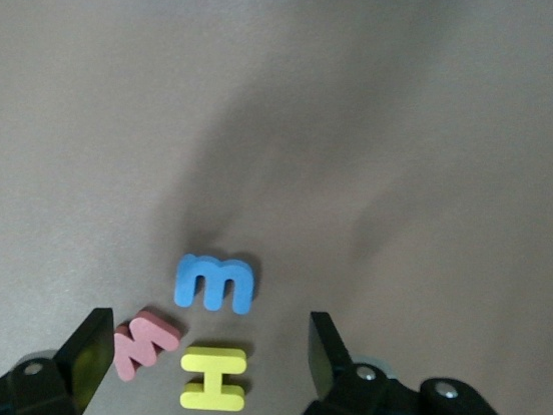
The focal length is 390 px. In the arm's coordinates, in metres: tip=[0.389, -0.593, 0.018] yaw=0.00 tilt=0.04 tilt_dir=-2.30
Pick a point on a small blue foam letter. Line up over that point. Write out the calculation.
Small blue foam letter: pixel (215, 271)
Going straight down, the gripper lands at: (214, 314)
Offset right in the image: about 0.001 m
Offset up in the image: about 0.022 m
Image right, in the arm's axes = (cos(yaw), sin(yaw)) = (cos(0.00), sin(0.00)) = (1.000, 0.000)
Image up, in the arm's axes = (-sin(yaw), cos(yaw)) = (0.000, 1.000)
Move = offset right * image right + offset up * image up = 0.001 * (1.000, 0.000) + 0.022 * (0.000, 1.000) = (0.001, 0.022) m
Goal = tip + move = (0.389, -0.593) + (0.001, 0.022) = (0.390, -0.571) m
Distance to move = sqrt(0.001^2 + 0.022^2) = 0.022 m
Lined up to begin with (within 0.02 m)? 0.022 >= 0.02, so no
